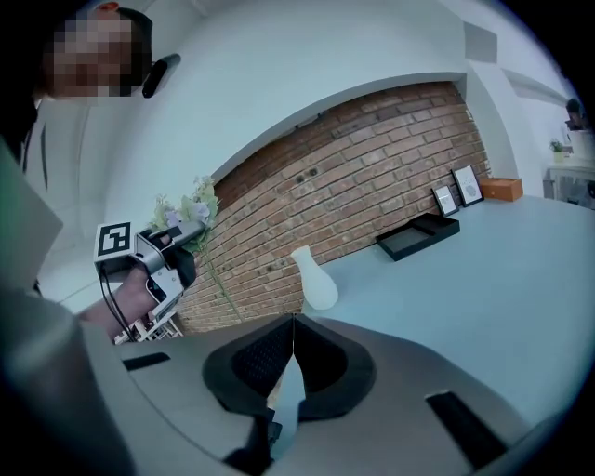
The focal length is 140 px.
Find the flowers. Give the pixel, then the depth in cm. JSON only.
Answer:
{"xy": [191, 210], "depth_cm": 23.1}

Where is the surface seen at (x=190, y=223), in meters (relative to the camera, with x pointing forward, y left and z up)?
(0.213, 0.188, 0.038)

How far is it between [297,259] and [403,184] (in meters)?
0.628

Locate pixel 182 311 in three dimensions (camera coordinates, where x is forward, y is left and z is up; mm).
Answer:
(1306, 1355, -800)

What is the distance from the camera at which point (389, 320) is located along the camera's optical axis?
269 millimetres

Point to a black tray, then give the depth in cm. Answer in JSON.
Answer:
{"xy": [419, 236], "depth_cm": 48.3}

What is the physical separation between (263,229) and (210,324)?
1252mm

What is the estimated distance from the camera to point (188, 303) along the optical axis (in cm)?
120.4

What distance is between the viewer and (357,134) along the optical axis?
0.523 m

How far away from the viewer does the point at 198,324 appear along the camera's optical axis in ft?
4.247

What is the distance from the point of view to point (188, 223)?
211 millimetres

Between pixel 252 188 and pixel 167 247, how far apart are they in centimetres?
62.1

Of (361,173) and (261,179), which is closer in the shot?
(361,173)

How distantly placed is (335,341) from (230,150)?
741 millimetres

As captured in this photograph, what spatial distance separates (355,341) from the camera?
6.4 cm

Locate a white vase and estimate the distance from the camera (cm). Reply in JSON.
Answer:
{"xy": [315, 279], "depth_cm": 40.4}

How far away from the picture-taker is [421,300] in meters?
0.258

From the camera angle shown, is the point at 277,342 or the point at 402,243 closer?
the point at 277,342

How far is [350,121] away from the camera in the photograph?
0.508m

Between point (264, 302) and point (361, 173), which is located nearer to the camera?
point (361, 173)

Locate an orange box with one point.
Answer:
(502, 190)
